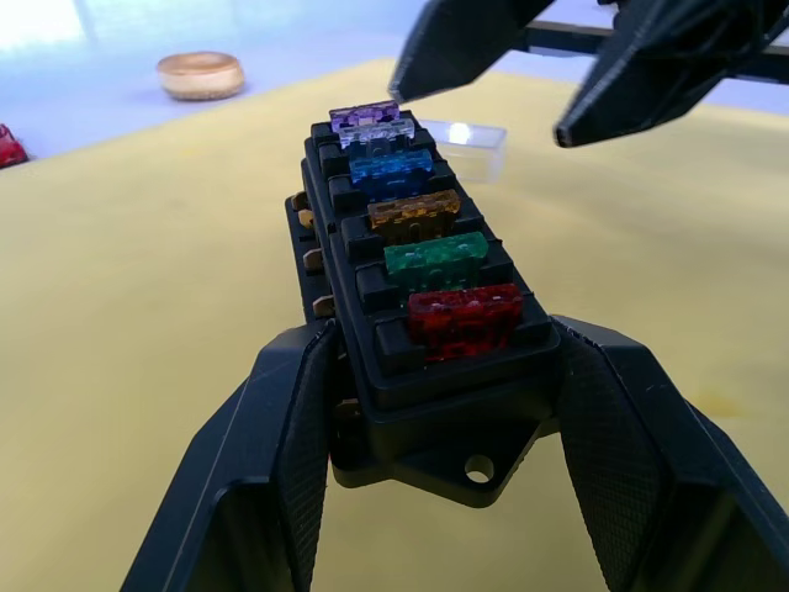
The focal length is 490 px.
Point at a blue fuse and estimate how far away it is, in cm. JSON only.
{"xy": [396, 175], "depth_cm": 11.6}
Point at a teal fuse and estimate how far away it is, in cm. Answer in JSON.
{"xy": [441, 264], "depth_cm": 9.4}
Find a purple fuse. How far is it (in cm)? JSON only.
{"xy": [376, 111], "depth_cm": 14.2}
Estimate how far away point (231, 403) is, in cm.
6.8
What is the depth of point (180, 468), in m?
0.062
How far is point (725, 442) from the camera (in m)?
0.062
